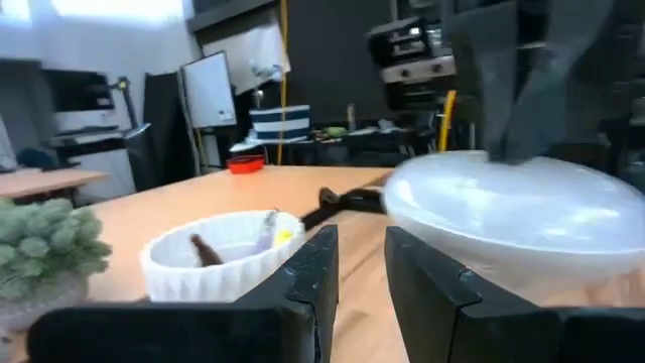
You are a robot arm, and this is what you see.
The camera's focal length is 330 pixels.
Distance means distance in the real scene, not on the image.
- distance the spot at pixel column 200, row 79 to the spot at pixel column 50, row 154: 1.77 m.
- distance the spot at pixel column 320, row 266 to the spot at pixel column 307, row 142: 2.24 m.
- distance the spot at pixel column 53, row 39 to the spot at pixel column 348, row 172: 3.64 m.
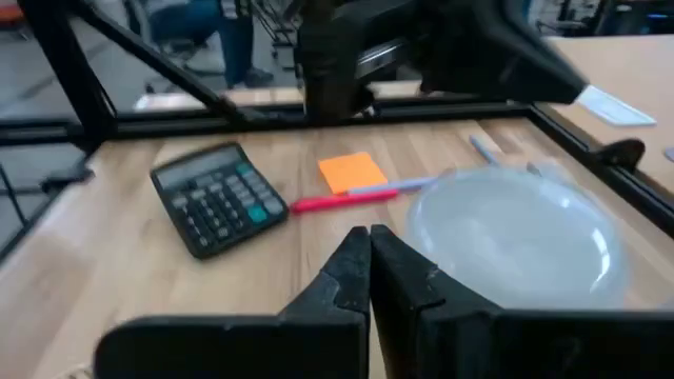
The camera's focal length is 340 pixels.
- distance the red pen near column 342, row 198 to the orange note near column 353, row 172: 0.06 m.
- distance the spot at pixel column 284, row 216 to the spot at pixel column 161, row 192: 0.14 m.
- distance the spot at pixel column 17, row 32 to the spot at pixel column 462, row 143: 4.47 m.
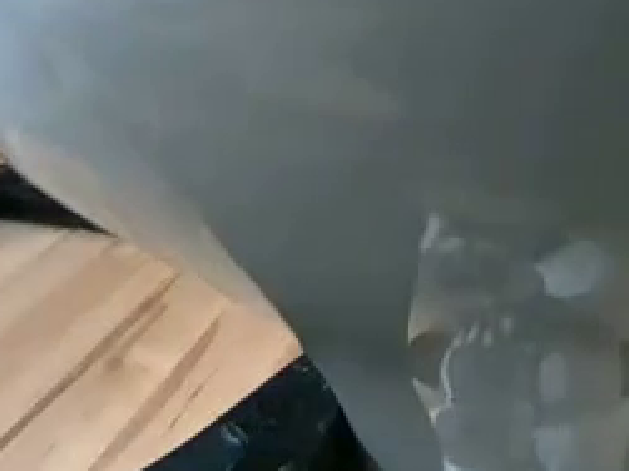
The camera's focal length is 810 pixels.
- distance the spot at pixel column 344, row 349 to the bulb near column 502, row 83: 0.03 m.
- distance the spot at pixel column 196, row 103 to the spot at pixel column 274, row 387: 0.04 m.
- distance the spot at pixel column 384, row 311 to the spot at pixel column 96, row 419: 0.30 m.
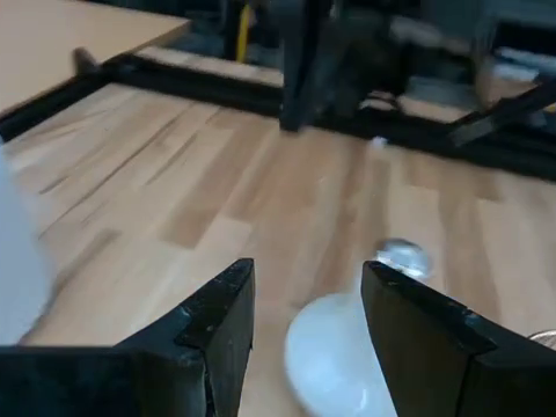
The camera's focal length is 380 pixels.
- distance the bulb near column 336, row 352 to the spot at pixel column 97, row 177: 0.29 m.
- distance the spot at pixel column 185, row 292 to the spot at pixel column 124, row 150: 0.22 m.
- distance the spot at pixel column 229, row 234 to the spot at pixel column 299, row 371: 0.14 m.
